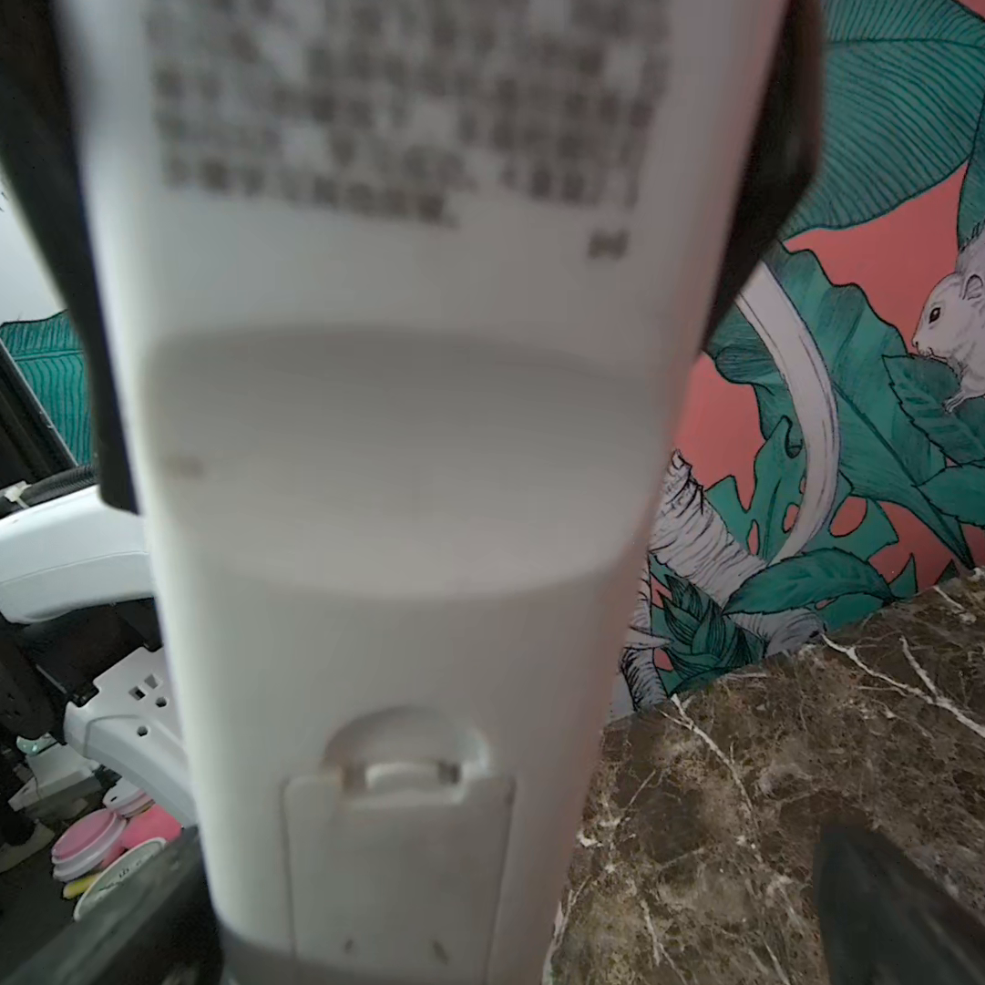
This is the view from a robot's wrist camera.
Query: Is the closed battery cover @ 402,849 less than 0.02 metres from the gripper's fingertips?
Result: No.
